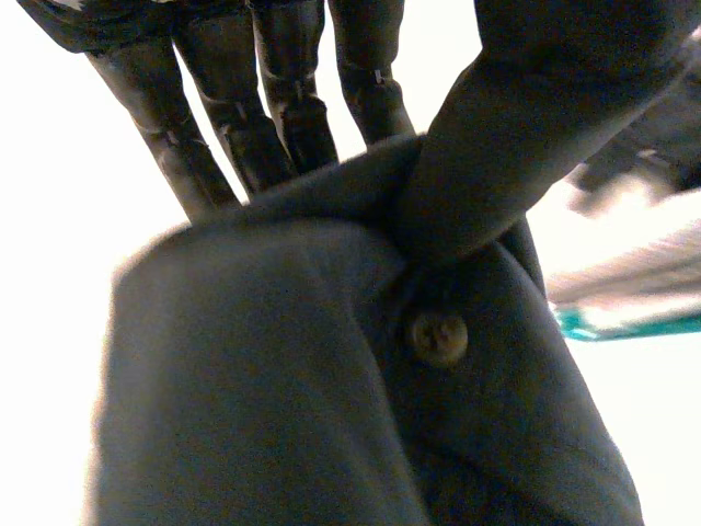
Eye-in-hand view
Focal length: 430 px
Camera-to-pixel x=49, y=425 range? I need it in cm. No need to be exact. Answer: 47 centimeters
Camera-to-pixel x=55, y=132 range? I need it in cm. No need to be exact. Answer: 52 centimeters
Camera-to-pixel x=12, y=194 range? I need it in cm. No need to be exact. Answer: 48 centimeters
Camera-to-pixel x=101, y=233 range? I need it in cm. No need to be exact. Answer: 53 centimeters
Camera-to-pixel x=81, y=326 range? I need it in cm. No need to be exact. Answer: 50 centimeters
